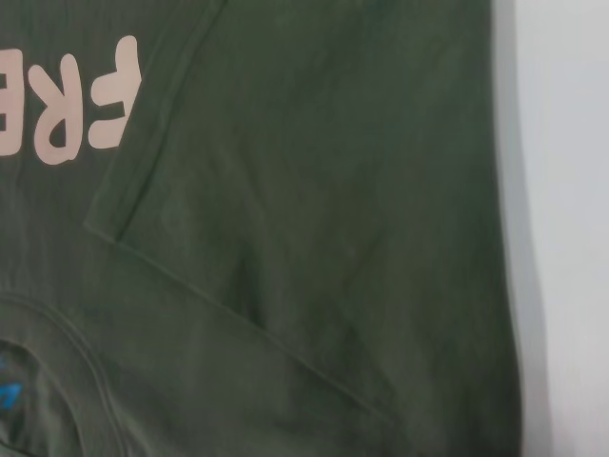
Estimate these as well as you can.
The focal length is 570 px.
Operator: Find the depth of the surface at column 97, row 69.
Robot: 273 mm.
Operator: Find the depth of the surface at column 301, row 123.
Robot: 226 mm.
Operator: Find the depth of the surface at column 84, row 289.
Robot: 268 mm.
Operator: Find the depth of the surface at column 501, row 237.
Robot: 194 mm.
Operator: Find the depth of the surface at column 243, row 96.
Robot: 238 mm.
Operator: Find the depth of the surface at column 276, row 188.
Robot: 229 mm.
